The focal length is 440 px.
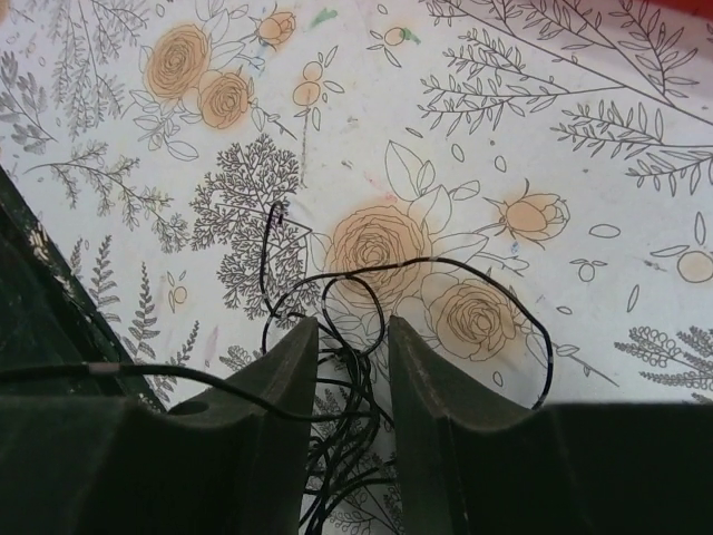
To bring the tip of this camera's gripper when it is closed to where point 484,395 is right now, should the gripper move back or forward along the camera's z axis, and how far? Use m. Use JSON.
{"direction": "back", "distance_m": 0.067}

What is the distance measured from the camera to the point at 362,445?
15.1 centimetres

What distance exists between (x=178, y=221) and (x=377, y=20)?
4.74 inches

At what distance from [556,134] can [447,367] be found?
0.093 metres

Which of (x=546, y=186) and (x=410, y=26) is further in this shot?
(x=410, y=26)

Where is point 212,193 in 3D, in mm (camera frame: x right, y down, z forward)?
(-64, -35, 193)

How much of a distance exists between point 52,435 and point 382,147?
0.492 ft

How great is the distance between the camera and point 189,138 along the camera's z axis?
0.665ft

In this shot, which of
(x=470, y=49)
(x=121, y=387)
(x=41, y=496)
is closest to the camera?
(x=41, y=496)

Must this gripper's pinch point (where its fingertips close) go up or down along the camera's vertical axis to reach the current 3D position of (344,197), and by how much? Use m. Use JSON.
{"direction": "up", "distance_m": 0.048}

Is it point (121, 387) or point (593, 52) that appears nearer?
point (593, 52)

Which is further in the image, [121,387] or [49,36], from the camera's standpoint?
[49,36]

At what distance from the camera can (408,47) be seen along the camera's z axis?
0.553 feet

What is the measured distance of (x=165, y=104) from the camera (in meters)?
0.212

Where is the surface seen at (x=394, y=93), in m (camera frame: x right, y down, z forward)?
(0.015, -0.069, 0.168)

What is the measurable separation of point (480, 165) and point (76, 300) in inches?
8.21

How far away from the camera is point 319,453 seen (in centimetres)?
15.6

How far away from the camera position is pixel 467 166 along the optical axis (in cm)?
15.3

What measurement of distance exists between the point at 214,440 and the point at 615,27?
17.0cm

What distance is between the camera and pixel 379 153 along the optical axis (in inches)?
6.54

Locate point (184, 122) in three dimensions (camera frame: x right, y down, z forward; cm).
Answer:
(-8.2, -7.1, 20.5)

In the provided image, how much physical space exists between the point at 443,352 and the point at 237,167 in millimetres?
117

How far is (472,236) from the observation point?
149 mm

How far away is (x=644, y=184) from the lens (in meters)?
0.132

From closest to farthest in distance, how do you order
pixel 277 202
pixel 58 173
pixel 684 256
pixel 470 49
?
pixel 684 256 < pixel 470 49 < pixel 277 202 < pixel 58 173

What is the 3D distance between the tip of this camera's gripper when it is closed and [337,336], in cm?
1.4

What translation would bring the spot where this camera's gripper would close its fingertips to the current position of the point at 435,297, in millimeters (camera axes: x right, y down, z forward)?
(28, -11, 1)
